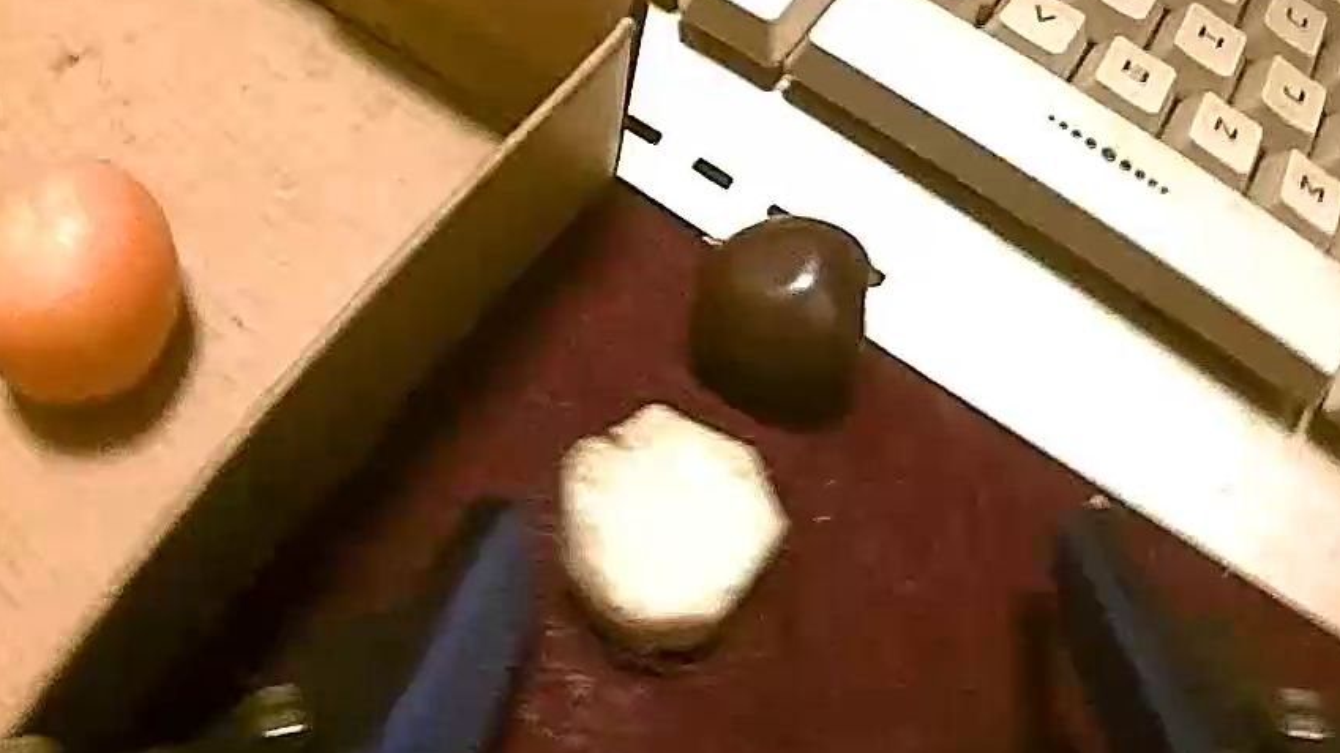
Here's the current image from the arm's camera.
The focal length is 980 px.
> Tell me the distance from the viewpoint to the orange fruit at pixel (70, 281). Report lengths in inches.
The orange fruit at pixel (70, 281) sits about 3.7 in away.
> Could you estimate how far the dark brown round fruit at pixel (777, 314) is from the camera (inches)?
Estimated at 5.1 in.
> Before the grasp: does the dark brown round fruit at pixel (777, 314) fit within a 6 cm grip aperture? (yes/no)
Yes.
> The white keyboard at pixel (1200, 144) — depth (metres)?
0.150 m, roughly.
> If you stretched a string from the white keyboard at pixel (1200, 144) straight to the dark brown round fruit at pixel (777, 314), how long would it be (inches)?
Approximately 3.0 in.
